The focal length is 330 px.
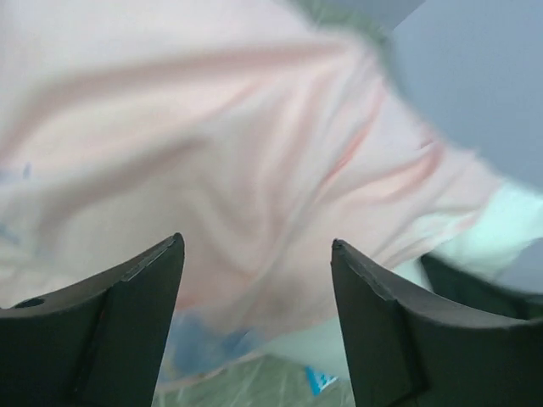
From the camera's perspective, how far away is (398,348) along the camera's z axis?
2.86 inches

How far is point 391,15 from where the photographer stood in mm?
703

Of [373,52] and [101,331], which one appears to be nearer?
[101,331]

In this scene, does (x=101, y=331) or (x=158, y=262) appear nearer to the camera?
(x=101, y=331)

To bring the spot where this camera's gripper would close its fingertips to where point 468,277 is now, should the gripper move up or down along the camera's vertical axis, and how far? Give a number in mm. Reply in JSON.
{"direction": "down", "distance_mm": 44}

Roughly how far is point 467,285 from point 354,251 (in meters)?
0.210

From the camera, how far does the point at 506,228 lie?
30.2 centimetres

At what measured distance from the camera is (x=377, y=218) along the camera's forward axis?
26.5cm

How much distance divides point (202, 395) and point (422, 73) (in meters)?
0.709

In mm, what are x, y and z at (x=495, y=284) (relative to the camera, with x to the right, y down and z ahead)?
(188, 66, 274)

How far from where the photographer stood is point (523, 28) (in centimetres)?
54.0

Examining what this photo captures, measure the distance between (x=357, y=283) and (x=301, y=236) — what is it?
0.138 meters

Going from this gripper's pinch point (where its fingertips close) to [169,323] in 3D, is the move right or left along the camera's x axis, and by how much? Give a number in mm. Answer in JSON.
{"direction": "left", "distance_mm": 34}

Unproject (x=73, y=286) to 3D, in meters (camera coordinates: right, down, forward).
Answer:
(-0.053, 0.022, 0.089)

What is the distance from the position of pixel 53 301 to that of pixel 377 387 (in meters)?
0.084

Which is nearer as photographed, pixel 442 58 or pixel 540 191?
pixel 540 191

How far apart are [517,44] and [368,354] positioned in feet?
2.199

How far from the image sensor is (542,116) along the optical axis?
0.526 metres

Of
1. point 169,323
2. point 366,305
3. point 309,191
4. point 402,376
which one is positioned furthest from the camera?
point 309,191

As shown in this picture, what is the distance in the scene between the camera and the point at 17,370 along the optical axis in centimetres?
5.7

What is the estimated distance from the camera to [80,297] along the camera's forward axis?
0.081m

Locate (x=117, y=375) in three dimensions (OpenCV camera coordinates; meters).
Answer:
(-0.041, 0.046, 0.088)

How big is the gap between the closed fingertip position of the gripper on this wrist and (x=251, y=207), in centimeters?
8.7

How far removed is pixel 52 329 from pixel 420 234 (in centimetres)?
27.1

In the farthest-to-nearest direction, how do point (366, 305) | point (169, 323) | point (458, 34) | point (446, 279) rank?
1. point (458, 34)
2. point (446, 279)
3. point (169, 323)
4. point (366, 305)

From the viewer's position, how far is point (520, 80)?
0.547 m

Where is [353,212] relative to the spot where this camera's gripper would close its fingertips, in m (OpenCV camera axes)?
(0.071, -0.012, 0.112)
